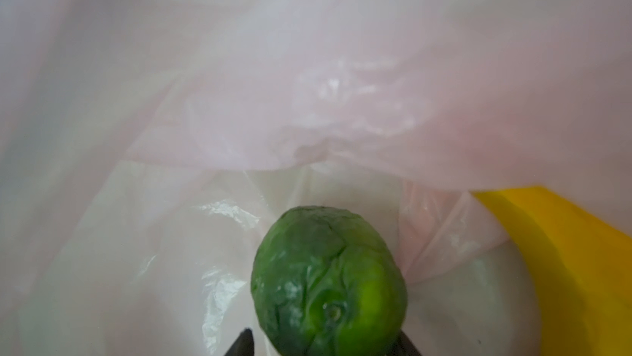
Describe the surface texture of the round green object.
Its skin is glossy and wrinkled, with uneven dents and creases.
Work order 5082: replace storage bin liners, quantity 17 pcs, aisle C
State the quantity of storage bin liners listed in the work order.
17 pcs
fingers to the green lime seen at x=328, y=297 how far
3.2 cm
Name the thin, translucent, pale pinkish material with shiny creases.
A plastic bag or sheet
Is the point seen at x=595, y=293 at a distance of less than 13 cm from the tips of the gripper fingers? Return a boolean.
True
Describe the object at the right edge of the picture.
It is a smooth, bright yellow object that is only partly in view.
